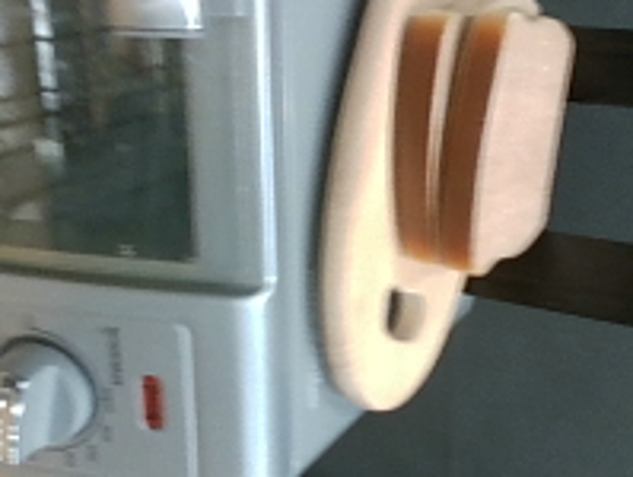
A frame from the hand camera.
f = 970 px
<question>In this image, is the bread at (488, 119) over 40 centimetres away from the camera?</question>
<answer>No.</answer>
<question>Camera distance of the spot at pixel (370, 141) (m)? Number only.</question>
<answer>0.302</answer>
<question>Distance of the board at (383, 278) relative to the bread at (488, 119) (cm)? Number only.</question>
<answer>6.4</answer>
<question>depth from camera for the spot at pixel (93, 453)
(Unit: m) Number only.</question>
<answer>0.323</answer>
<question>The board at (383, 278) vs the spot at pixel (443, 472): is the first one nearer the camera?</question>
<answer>Yes.</answer>
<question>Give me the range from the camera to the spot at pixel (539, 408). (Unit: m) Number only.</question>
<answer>0.623</answer>
